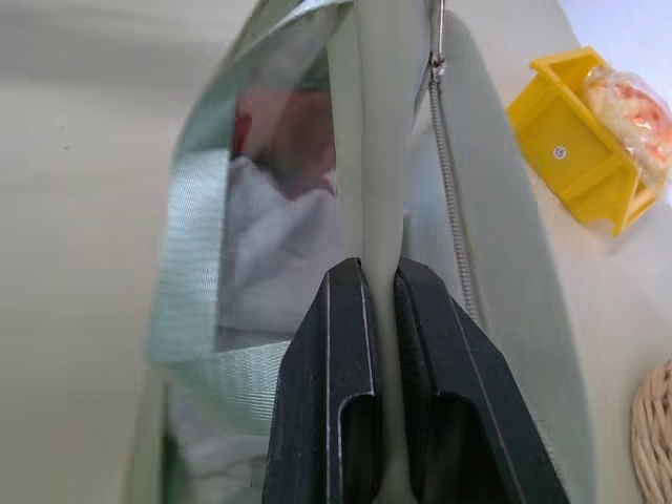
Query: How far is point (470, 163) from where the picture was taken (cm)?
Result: About 11.8 centimeters from the camera.
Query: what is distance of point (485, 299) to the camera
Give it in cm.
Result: Estimated at 10.4 centimeters.
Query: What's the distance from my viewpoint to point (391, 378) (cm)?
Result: That's 7.1 centimeters.
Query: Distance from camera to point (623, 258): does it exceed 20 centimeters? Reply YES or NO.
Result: YES
